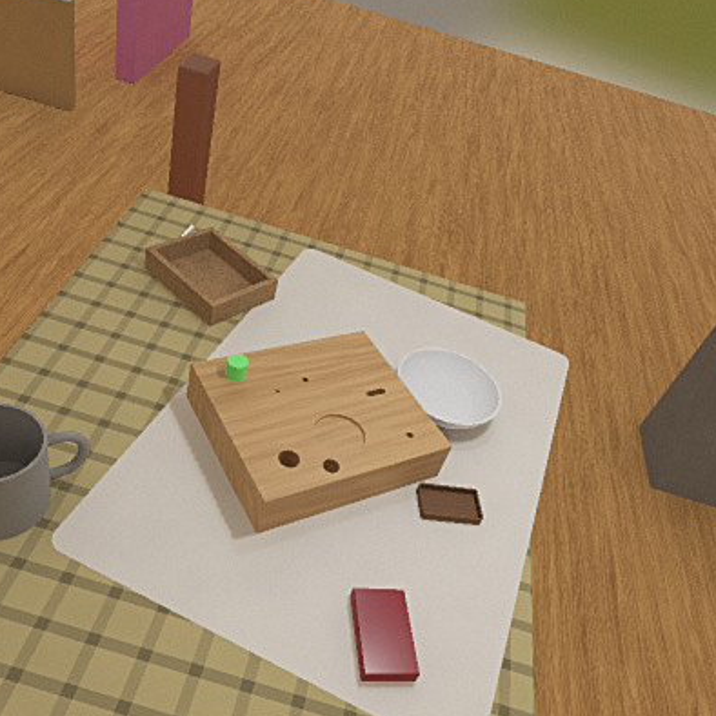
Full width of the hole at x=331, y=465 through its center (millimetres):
17
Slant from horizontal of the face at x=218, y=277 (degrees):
0
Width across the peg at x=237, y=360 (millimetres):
21
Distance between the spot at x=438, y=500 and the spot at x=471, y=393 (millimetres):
176
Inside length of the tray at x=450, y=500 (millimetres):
61
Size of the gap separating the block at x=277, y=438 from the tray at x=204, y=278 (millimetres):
102
